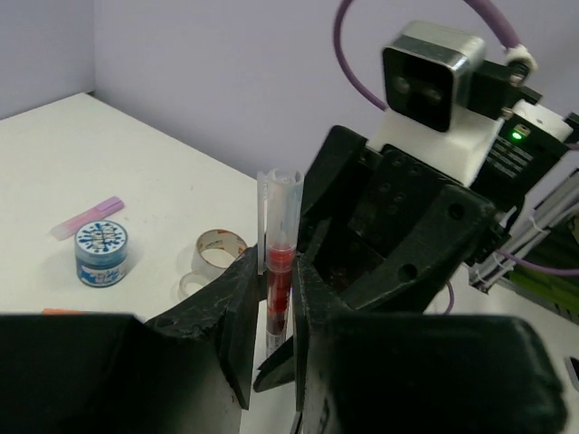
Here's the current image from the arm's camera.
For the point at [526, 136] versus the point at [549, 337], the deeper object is the point at [549, 337].
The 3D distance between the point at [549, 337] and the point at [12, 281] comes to 95.9 centimetres.
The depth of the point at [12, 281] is 45.1 centimetres.
